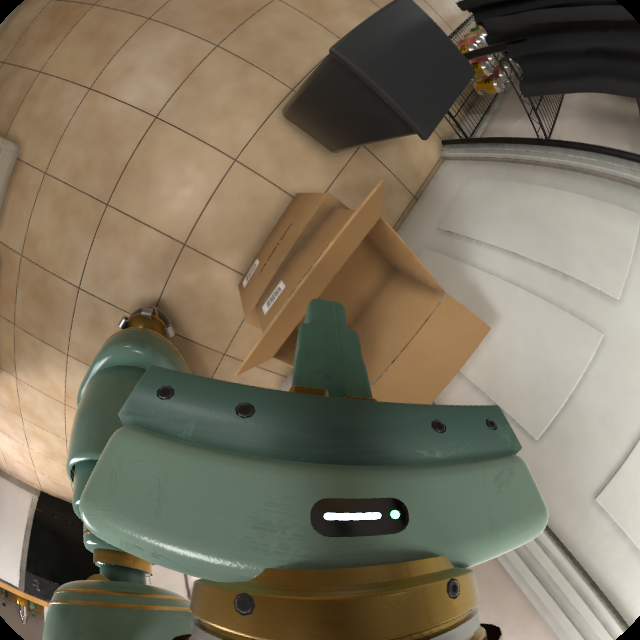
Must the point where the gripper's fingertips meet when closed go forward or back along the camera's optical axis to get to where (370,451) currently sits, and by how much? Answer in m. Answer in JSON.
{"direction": "back", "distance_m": 0.100}

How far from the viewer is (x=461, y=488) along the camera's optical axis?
4.5 centimetres

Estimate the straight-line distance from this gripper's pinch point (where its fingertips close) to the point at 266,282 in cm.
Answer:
47.9

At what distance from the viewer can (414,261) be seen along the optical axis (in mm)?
484

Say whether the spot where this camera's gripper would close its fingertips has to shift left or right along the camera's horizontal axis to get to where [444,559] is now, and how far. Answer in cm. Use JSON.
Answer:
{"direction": "right", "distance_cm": 2.1}

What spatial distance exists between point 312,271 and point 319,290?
10.1 centimetres

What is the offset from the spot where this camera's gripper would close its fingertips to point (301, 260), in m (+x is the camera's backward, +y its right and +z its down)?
(-0.383, -0.041, -0.121)

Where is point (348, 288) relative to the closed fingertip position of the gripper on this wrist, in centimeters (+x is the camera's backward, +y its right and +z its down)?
(-51.3, 7.0, -7.8)

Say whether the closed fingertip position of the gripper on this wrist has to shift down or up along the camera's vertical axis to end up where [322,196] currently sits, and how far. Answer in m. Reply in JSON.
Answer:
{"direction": "up", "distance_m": 0.283}

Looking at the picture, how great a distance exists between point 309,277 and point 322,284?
0.275 ft

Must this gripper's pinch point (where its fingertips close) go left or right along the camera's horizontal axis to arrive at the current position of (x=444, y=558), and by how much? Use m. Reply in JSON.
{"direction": "right", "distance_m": 0.021}

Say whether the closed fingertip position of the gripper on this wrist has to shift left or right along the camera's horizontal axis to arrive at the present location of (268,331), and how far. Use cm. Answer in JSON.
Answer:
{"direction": "left", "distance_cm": 6.4}

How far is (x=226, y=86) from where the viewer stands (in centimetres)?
52.8

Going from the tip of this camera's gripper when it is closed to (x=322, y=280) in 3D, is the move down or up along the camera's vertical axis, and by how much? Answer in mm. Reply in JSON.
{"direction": "up", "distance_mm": 52}

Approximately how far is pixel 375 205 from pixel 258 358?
262 millimetres

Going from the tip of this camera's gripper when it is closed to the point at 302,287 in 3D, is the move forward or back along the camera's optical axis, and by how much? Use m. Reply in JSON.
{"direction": "forward", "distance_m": 0.152}

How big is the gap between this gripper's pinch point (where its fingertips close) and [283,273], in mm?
445

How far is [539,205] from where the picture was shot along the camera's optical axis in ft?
1.57

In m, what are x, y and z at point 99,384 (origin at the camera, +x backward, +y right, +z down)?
(-0.476, -0.546, 0.160)

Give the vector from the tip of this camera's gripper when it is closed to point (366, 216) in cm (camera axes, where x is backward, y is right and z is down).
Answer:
(-16.7, 5.8, -13.2)
